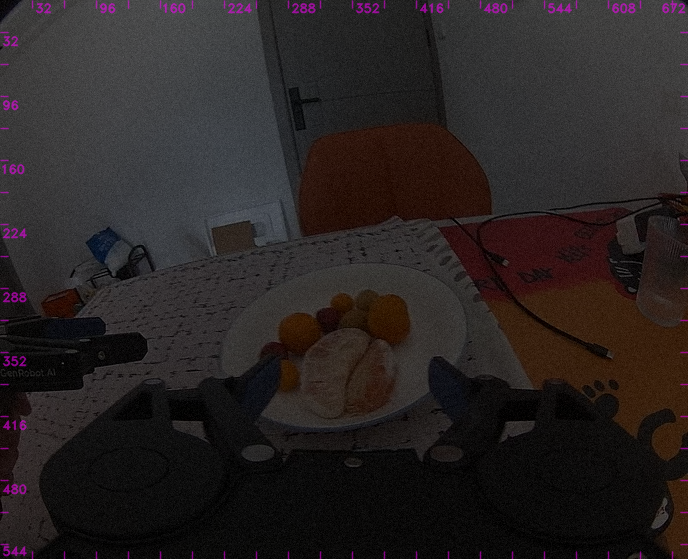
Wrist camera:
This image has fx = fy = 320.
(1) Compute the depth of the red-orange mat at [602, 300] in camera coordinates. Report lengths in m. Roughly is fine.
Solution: 0.28 m
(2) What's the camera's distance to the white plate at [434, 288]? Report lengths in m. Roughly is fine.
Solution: 0.29 m
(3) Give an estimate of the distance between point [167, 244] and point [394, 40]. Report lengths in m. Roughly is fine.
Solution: 1.77 m
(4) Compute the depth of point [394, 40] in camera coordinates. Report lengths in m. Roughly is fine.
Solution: 1.31 m
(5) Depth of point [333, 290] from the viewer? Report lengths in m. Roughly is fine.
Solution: 0.34 m
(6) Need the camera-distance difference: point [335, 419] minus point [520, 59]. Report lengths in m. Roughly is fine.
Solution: -0.54 m
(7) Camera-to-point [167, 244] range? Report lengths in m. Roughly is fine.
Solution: 1.75 m
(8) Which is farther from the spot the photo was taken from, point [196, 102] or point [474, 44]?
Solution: point [196, 102]
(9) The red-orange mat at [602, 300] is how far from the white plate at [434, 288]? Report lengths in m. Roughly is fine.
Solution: 0.21 m
